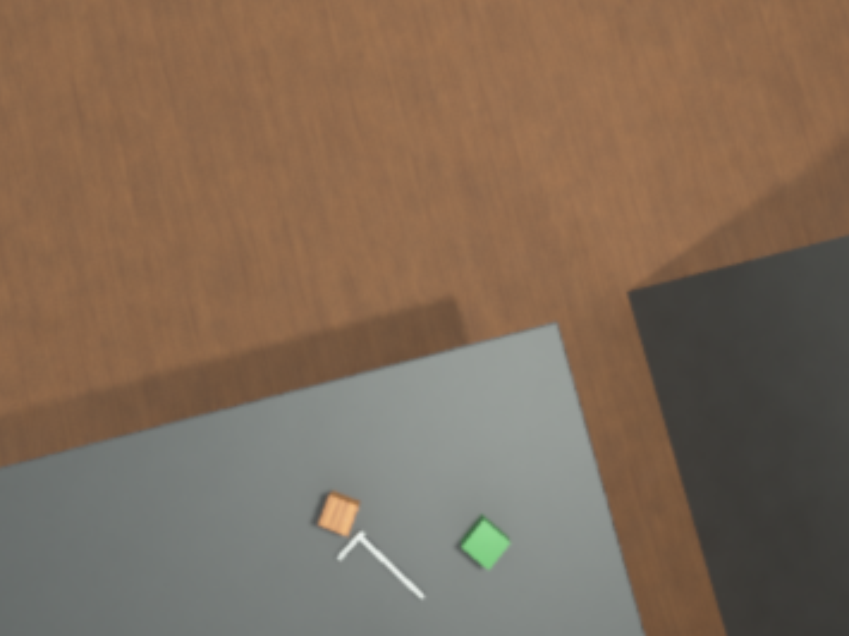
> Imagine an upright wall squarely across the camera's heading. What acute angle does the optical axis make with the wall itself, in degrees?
1 degree
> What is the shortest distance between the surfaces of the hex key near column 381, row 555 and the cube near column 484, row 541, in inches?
2 inches
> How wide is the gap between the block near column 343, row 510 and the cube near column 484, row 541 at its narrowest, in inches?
4 inches
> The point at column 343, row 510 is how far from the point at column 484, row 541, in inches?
5 inches
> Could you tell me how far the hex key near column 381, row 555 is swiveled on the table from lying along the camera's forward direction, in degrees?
51 degrees
